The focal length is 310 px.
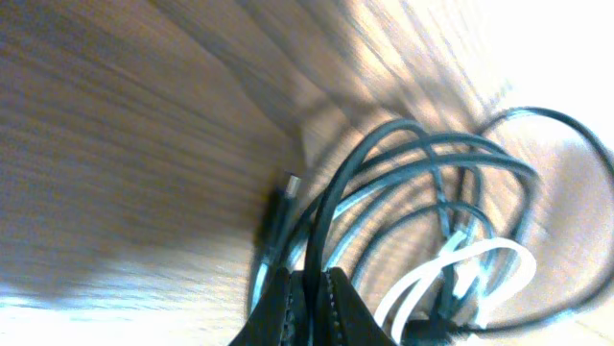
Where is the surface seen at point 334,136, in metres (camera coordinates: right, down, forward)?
(0.010, -0.014, 0.119)

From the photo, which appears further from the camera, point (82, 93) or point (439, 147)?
point (439, 147)

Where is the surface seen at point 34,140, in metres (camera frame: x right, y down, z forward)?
(-0.058, -0.007, 0.065)

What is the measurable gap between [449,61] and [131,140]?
5.66 inches

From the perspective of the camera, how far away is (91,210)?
0.249 feet

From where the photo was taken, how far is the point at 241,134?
0.311 ft

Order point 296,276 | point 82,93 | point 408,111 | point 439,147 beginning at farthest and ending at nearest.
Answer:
point 439,147
point 408,111
point 296,276
point 82,93

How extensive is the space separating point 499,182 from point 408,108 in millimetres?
139

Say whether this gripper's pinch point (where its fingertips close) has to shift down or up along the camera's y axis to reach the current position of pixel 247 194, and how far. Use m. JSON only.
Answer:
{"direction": "up", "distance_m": 0.027}

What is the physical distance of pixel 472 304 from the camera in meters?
0.218

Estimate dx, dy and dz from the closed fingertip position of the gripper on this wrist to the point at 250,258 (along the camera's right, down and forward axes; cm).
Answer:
(-2.0, -0.4, 1.6)

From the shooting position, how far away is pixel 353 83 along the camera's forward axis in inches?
4.61

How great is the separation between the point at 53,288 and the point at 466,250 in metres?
0.204

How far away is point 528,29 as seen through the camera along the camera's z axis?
196mm

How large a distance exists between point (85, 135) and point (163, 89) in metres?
0.021

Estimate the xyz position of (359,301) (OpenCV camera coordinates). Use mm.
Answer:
(11, 28, 69)

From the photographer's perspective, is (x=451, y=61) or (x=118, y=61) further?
(x=451, y=61)

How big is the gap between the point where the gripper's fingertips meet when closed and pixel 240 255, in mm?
27

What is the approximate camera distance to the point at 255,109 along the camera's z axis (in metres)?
0.095

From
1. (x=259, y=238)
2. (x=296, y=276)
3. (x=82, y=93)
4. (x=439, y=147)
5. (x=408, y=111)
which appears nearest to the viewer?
(x=82, y=93)

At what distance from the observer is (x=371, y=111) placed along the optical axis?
0.421ft

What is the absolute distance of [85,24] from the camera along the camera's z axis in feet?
0.213

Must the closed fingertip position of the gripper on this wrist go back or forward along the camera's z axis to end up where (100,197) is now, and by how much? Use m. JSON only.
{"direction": "back", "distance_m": 0.019}

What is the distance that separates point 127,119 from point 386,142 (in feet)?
0.329

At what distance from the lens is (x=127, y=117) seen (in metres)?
0.075

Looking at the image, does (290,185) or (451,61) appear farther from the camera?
(451,61)
